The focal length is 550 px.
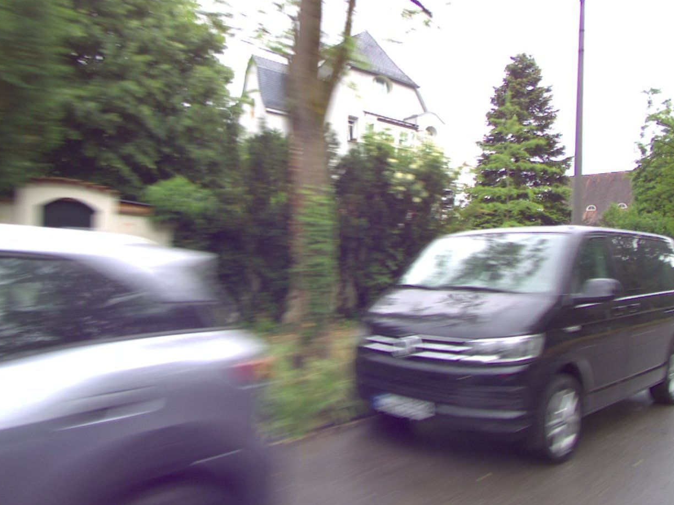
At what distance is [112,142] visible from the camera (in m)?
13.7

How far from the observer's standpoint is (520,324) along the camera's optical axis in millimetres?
4243

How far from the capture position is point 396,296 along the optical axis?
5.15m

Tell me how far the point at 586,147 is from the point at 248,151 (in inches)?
545

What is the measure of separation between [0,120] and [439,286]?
5.75 meters

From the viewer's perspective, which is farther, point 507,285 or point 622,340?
point 622,340

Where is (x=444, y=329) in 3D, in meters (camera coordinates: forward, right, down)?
(4.38, 0.84, 0.58)

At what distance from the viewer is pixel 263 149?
1009 cm

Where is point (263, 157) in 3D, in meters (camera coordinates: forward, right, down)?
(10.12, -1.38, -1.71)

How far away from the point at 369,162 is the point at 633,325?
7481 millimetres

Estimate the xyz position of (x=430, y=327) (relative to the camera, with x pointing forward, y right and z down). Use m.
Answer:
(4.45, 0.74, 0.58)

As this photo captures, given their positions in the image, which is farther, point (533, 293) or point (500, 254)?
point (500, 254)

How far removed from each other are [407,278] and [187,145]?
10784 mm

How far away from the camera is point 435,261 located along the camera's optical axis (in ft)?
20.4

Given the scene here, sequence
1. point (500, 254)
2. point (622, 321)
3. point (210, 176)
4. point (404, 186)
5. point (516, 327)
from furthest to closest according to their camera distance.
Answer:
point (210, 176) > point (404, 186) > point (500, 254) > point (622, 321) > point (516, 327)

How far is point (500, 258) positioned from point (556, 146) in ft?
129

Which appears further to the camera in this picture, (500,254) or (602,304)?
(500,254)

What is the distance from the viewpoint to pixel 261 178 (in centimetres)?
1041

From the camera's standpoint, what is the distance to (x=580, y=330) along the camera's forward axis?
4646mm

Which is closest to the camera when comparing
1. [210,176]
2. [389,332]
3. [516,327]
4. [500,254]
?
[516,327]

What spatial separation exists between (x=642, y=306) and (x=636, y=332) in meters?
0.34

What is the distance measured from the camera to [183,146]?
1481 cm

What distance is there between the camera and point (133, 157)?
1397 centimetres
